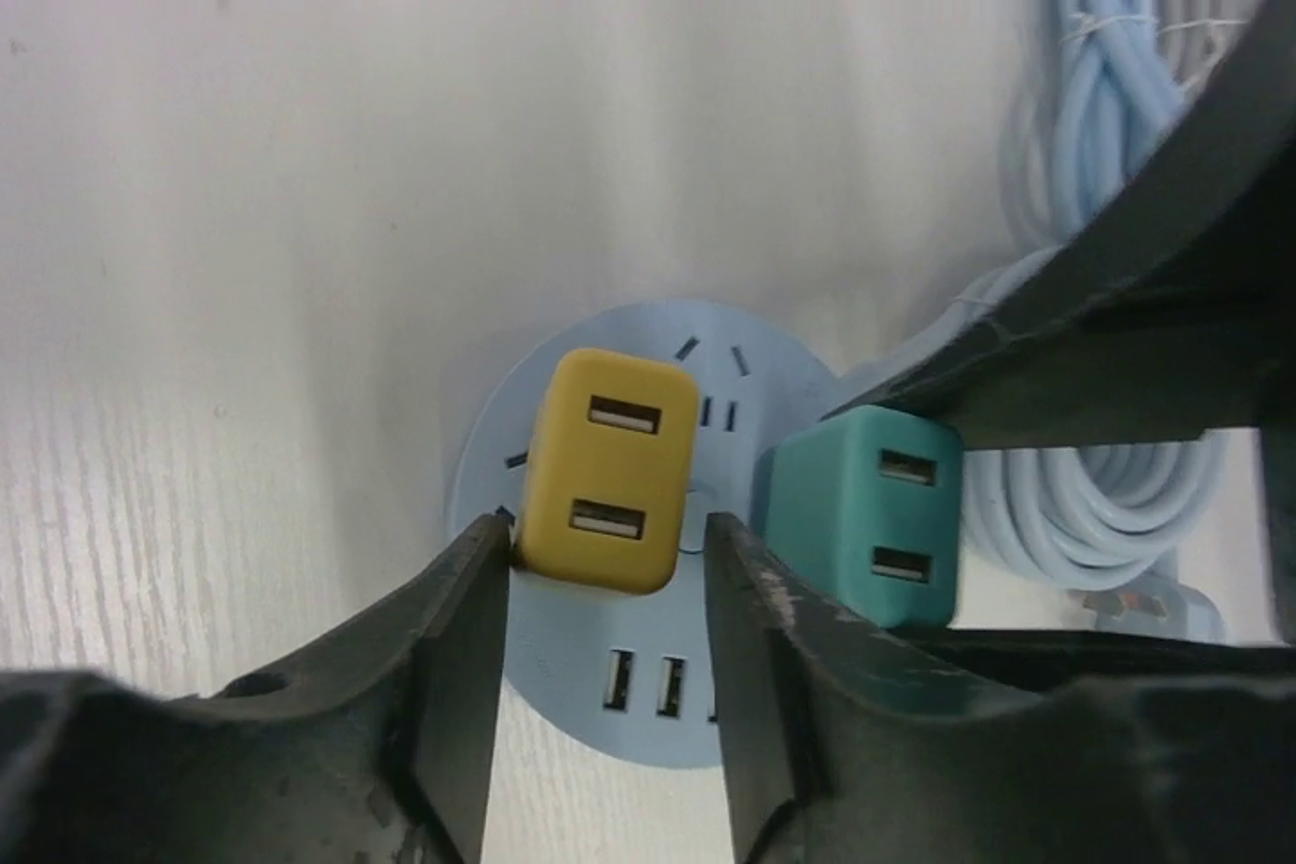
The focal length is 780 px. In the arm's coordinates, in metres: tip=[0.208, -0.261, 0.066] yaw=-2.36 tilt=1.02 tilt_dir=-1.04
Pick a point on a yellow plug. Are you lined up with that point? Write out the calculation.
Yellow plug: at (614, 431)
Going straight down, the gripper lands at: (608, 531)
Offset right in the image ~ -0.006 m
Offset up in the image ~ 0.018 m
Image right, in the arm's axes = (cos(yaw), sin(yaw)) = (cos(-2.36), sin(-2.36)) = (-0.710, -0.704)
Image up, in the arm's axes = (-sin(yaw), cos(yaw)) = (0.704, -0.710)
Move = offset right * image right + offset up * image up = -0.006 * (-0.710, -0.704) + 0.018 * (0.704, -0.710) = (0.017, -0.009) m
Goal = tip + move = (0.208, -0.261) + (0.017, -0.009) = (0.225, -0.270) m
Length of the move = sqrt(0.017**2 + (-0.009)**2) = 0.019 m
Lined up (within 0.02 m)? 0.019 < 0.02, so yes
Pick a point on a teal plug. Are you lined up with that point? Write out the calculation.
Teal plug: at (857, 522)
Going straight down, the gripper lands at: (608, 531)
Offset right in the image ~ 0.037 m
Offset up in the image ~ 0.002 m
Image right, in the arm's axes = (cos(yaw), sin(yaw)) = (cos(-2.36), sin(-2.36)) = (-0.710, -0.704)
Image up, in the arm's axes = (-sin(yaw), cos(yaw)) = (0.704, -0.710)
Move = offset right * image right + offset up * image up = 0.037 * (-0.710, -0.704) + 0.002 * (0.704, -0.710) = (-0.025, -0.027) m
Goal = tip + move = (0.208, -0.261) + (-0.025, -0.027) = (0.183, -0.288) m
Length of the move = sqrt((-0.025)**2 + (-0.027)**2) = 0.037 m
Lined up (within 0.02 m)? 0.037 >= 0.02, so no
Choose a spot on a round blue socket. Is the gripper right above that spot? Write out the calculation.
Round blue socket: at (609, 665)
Going straight down, the gripper lands at: (608, 531)
Offset right in the image ~ 0.008 m
Offset up in the image ~ -0.029 m
Image right, in the arm's axes = (cos(yaw), sin(yaw)) = (cos(-2.36), sin(-2.36)) = (-0.710, -0.704)
Image up, in the arm's axes = (-sin(yaw), cos(yaw)) = (0.704, -0.710)
Move = offset right * image right + offset up * image up = 0.008 * (-0.710, -0.704) + (-0.029) * (0.704, -0.710) = (-0.026, 0.015) m
Goal = tip + move = (0.208, -0.261) + (-0.026, 0.015) = (0.182, -0.246) m
Length of the move = sqrt((-0.026)**2 + 0.015**2) = 0.030 m
Lined up (within 0.02 m)? 0.030 >= 0.02, so no
